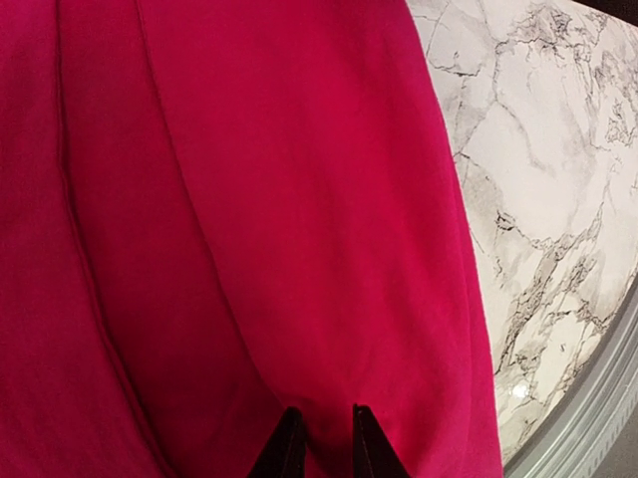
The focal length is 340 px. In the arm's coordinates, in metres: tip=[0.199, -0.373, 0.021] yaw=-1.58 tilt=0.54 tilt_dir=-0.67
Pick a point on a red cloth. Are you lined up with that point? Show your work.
Red cloth: pixel (233, 223)
Where the gripper would land: (323, 414)
Offset right in the image ~ -0.025 m
Offset up in the image ~ 0.060 m
Image right, in the arm's axes = (cos(yaw), sin(yaw)) = (cos(-1.58), sin(-1.58)) = (-0.009, -1.000)
Image up, in the arm's axes = (-sin(yaw), cos(yaw)) = (1.000, -0.009)
Move = offset right * image right + offset up * image up = -0.025 * (-0.009, -1.000) + 0.060 * (1.000, -0.009) = (0.060, 0.024) m
New position = tip + move = (0.199, -0.373) + (0.060, 0.024) = (0.259, -0.349) m
Length of the move = sqrt(0.060**2 + 0.024**2) = 0.065 m
Lined up (within 0.02 m)? 0.065 >= 0.02, so no
